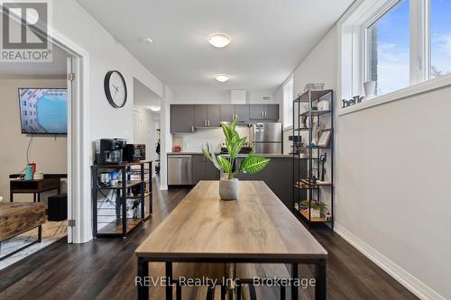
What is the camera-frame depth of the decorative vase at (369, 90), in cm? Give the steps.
Opposite edges: (369, 80), (369, 99)
Real span parallel to the image plane ≈ 18.4 cm
Apparent span = 99 - 80 = 19 px
Focal length ≈ 230 px
Depth = focal length · real span / apparent span = 230 · 18.4 / 19 = 222.7 cm
